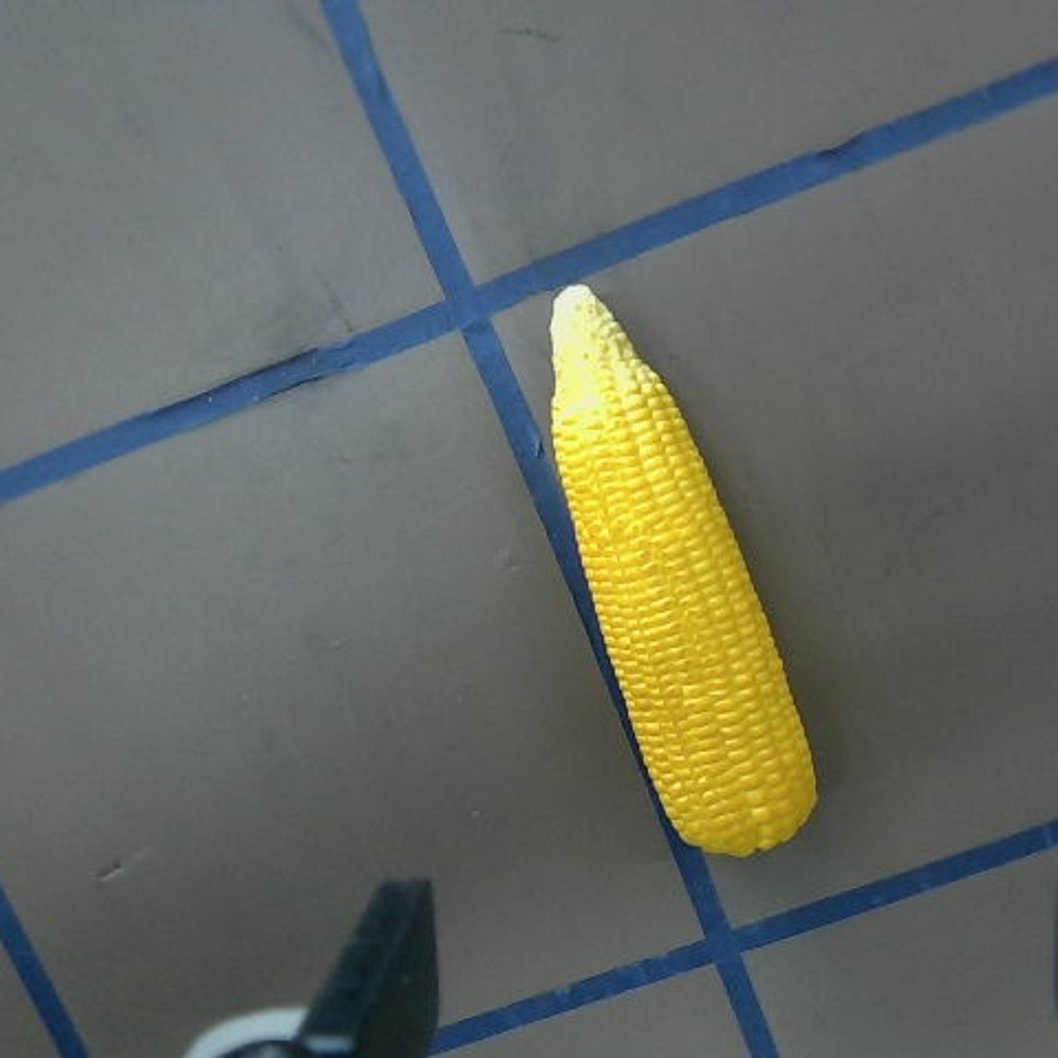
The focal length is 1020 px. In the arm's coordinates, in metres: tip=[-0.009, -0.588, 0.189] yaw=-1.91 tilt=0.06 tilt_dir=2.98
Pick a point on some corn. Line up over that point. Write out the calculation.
Corn: pixel (684, 622)
Spot straight below the gripper: (695, 646)
Offset right in the picture ≈ -0.004 m
Offset up in the picture ≈ 0.007 m
Picture right, in the arm's axes = (cos(yaw), sin(yaw)) = (cos(-1.91), sin(-1.91)) = (-0.333, -0.943)
Picture up, in the arm's axes = (-sin(yaw), cos(yaw)) = (0.943, -0.333)
Move = offset right × picture right + offset up × picture up = -0.004 × (-0.333, -0.943) + 0.007 × (0.943, -0.333) = (0.008, 0.001) m
Target = tip + move = (-0.009, -0.588) + (0.008, 0.001) = (-0.001, -0.587) m
Distance to move = √(0.008² + 0.001²) = 0.008 m
Lined up already (within 0.02 m)? 0.008 < 0.02, so yes
